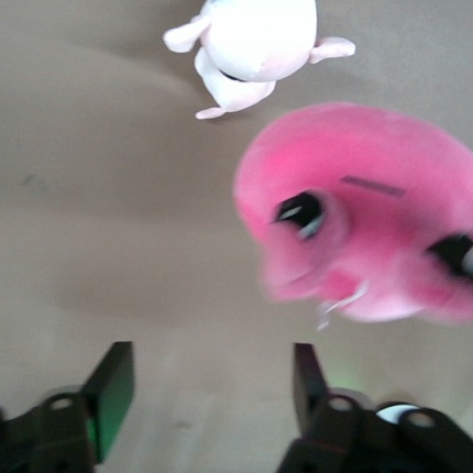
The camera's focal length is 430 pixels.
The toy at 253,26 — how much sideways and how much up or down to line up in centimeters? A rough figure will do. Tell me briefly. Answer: Just 2 centimeters to the right and 20 centimeters up.
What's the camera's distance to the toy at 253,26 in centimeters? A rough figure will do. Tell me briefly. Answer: Somewhere near 34 centimeters.
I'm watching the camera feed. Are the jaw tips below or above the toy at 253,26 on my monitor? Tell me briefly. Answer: In the frame, the jaw tips are below the toy at 253,26.
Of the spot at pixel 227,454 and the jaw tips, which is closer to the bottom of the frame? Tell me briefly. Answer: The spot at pixel 227,454 is nearer the bottom of the frame than the jaw tips.
